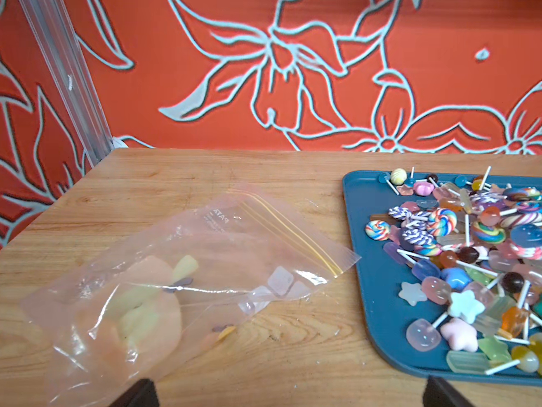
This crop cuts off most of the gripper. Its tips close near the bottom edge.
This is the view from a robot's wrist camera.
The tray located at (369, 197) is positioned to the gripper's right.
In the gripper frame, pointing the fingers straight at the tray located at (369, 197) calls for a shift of 4.1in right and 1.2in down.
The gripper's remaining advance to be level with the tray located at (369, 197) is 10.8in.
